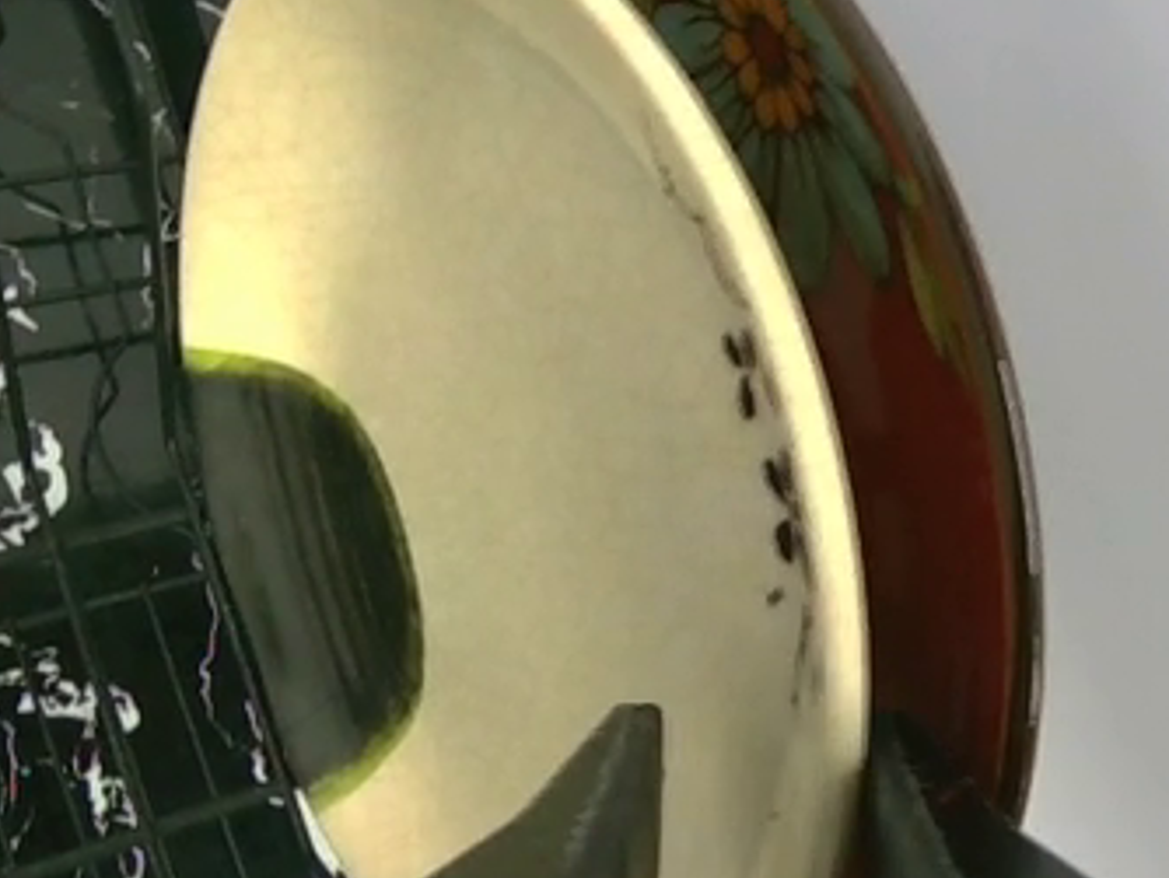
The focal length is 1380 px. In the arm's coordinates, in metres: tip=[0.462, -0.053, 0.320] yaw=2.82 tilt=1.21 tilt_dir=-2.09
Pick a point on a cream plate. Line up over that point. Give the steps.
Cream plate: pixel (474, 215)
Going straight down, the gripper lands at: (757, 739)
Error right in the picture ≈ -0.027 m
Error up in the picture ≈ 0.072 m
Picture right, in the arm's axes = (cos(yaw), sin(yaw)) = (cos(2.82), sin(2.82)) = (-0.949, 0.316)
Picture up, in the arm's axes = (-sin(yaw), cos(yaw)) = (-0.316, -0.949)
Move = error right * picture right + error up * picture up = -0.027 * (-0.949, 0.316) + 0.072 * (-0.316, -0.949) = (0.003, -0.077) m
New position = tip + move = (0.462, -0.053) + (0.003, -0.077) = (0.465, -0.130) m
Distance to move = sqrt(0.003^2 + (-0.077)^2) = 0.077 m
Lined up before moving (within 0.02 m)? 0.077 >= 0.02, so no
